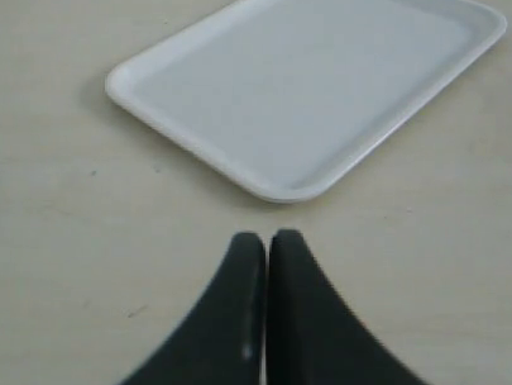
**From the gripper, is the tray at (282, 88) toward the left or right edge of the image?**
right

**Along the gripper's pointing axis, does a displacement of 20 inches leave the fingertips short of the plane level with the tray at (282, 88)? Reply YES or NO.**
NO

